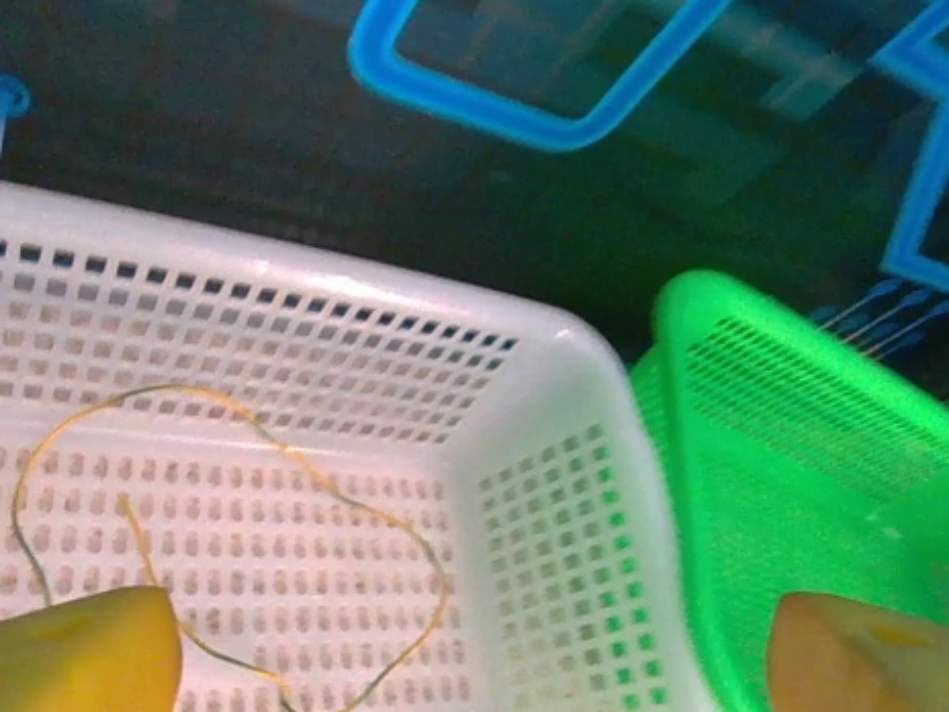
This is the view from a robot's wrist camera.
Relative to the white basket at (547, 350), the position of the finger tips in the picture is lower.
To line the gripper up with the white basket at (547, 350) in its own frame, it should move 0.03 m to the right and 0.10 m down.
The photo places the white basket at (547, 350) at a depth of 0.37 m.
